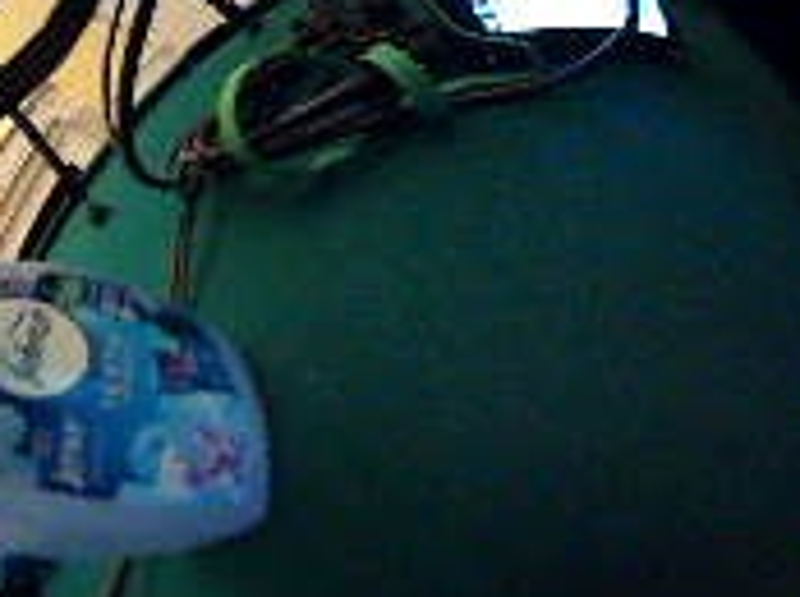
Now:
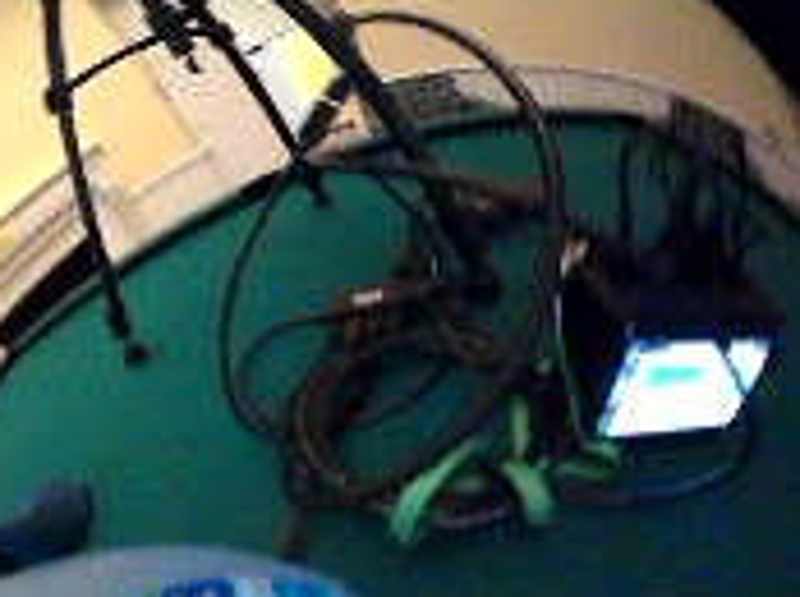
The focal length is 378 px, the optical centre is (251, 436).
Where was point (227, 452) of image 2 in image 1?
[163, 228]
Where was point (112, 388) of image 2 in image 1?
[91, 247]
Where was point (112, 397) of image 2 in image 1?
[91, 253]
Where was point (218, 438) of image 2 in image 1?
[158, 224]
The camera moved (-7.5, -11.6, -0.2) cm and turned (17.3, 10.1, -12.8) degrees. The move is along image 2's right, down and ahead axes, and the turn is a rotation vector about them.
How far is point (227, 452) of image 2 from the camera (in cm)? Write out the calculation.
Same point in image 1: (163, 228)
Lens distortion: too large to triangulate
Depth by eye ≈ 30.7 cm
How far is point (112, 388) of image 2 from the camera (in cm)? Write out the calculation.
Same point in image 1: (91, 247)
Lens distortion: too large to triangulate
Depth by eye ≈ 49.8 cm
